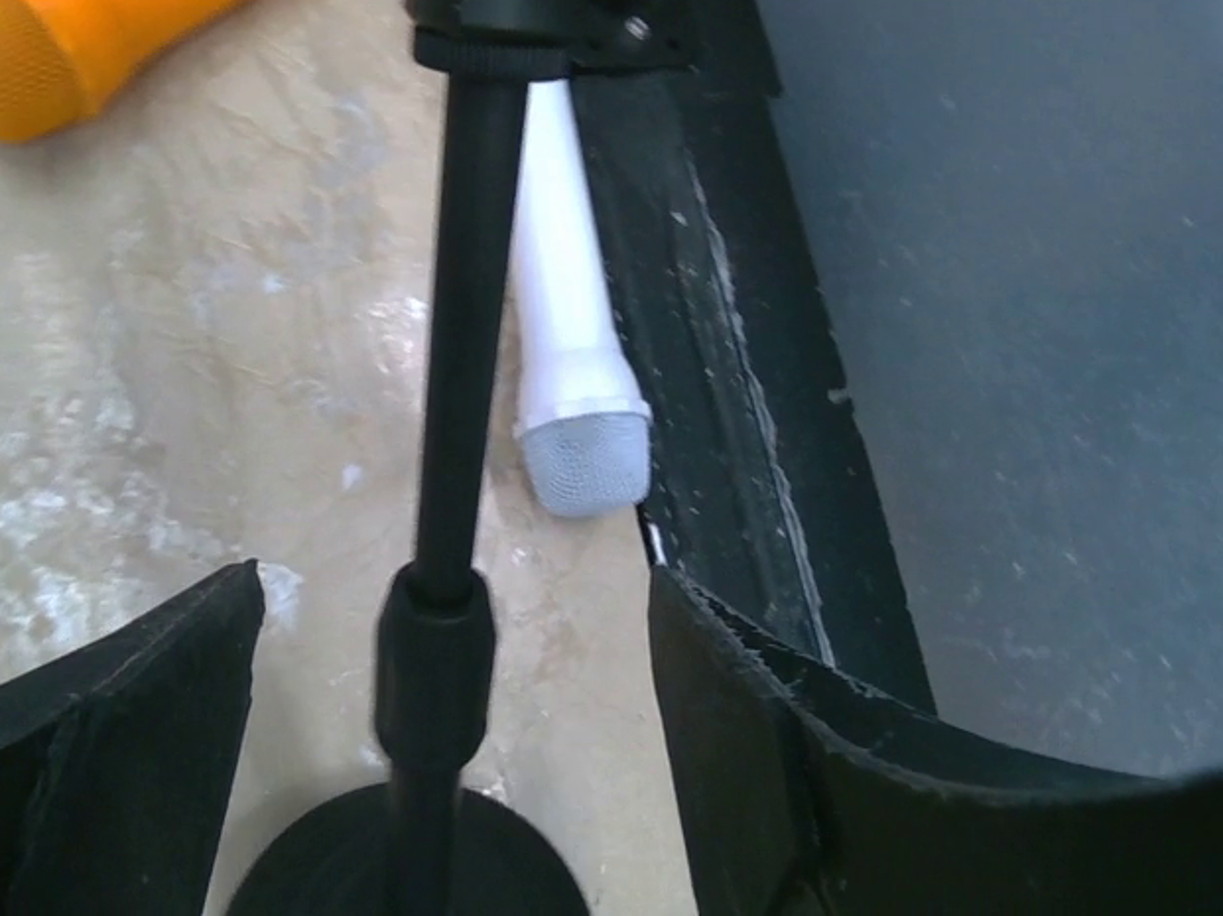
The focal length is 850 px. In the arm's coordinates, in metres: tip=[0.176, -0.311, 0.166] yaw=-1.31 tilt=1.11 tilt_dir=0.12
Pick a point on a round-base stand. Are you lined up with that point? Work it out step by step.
Round-base stand: pixel (321, 867)
Going straight down, the gripper lands at: (450, 590)
Offset right in the image ≈ -0.007 m
Offset up in the image ≈ -0.075 m
Image right, in the arm's axes = (cos(yaw), sin(yaw)) = (cos(-1.31), sin(-1.31)) = (0.258, -0.966)
Image up, in the arm's axes = (-sin(yaw), cos(yaw)) = (0.966, 0.258)
Move = offset right * image right + offset up * image up = -0.007 * (0.258, -0.966) + (-0.075) * (0.966, 0.258) = (-0.074, -0.013) m
Target = tip + move = (0.176, -0.311) + (-0.074, -0.013) = (0.102, -0.324) m
Length of the move = sqrt((-0.074)^2 + (-0.013)^2) = 0.075 m
Lined up (within 0.02 m)? 0.075 >= 0.02, so no
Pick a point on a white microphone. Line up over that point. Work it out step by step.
White microphone: pixel (581, 412)
Going straight down, the gripper lands at: (450, 590)
Offset right in the image ≈ 0.070 m
Offset up in the image ≈ 0.070 m
Image right, in the arm's axes = (cos(yaw), sin(yaw)) = (cos(-1.31), sin(-1.31)) = (0.258, -0.966)
Image up, in the arm's axes = (-sin(yaw), cos(yaw)) = (0.966, 0.258)
Move = offset right * image right + offset up * image up = 0.070 * (0.258, -0.966) + 0.070 * (0.966, 0.258) = (0.086, -0.050) m
Target = tip + move = (0.176, -0.311) + (0.086, -0.050) = (0.262, -0.361) m
Length of the move = sqrt(0.086^2 + (-0.050)^2) = 0.099 m
Lined up to begin with (within 0.02 m)? 0.099 >= 0.02, so no
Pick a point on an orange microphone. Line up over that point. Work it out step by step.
Orange microphone: pixel (36, 40)
Going straight down, the gripper lands at: (450, 590)
Offset right in the image ≈ -0.110 m
Offset up in the image ≈ 0.171 m
Image right, in the arm's axes = (cos(yaw), sin(yaw)) = (cos(-1.31), sin(-1.31)) = (0.258, -0.966)
Image up, in the arm's axes = (-sin(yaw), cos(yaw)) = (0.966, 0.258)
Move = offset right * image right + offset up * image up = -0.110 * (0.258, -0.966) + 0.171 * (0.966, 0.258) = (0.137, 0.150) m
Target = tip + move = (0.176, -0.311) + (0.137, 0.150) = (0.313, -0.161) m
Length of the move = sqrt(0.137^2 + 0.150^2) = 0.203 m
Lined up to begin with (within 0.02 m)? 0.203 >= 0.02, so no
